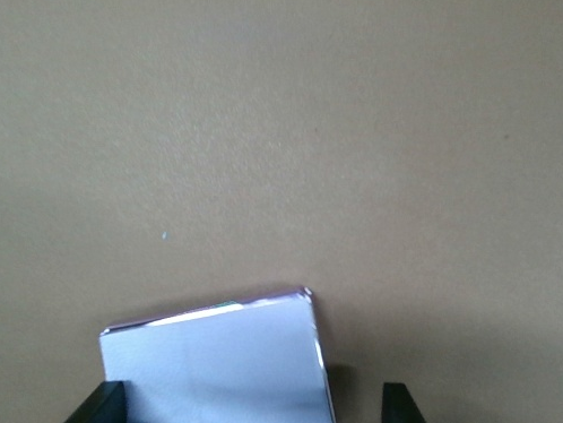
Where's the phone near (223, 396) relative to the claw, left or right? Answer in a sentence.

Relative to the gripper, the phone near (223, 396) is on the left.

